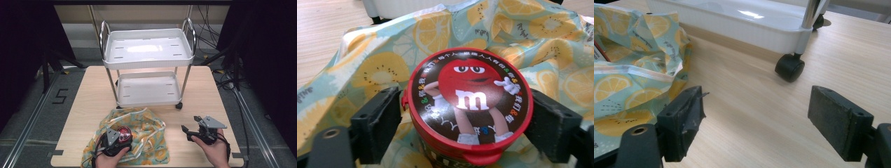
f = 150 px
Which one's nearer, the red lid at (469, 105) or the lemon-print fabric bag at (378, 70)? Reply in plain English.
The red lid is the nearer one.
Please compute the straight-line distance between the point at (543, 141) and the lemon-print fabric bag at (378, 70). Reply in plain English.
4.6 in or so.
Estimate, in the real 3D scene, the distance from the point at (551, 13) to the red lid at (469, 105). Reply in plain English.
It comes to 6.1 in.
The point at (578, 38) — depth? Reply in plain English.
About 6.5 in.
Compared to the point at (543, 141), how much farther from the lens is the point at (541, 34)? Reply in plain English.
Something like 4.1 in.
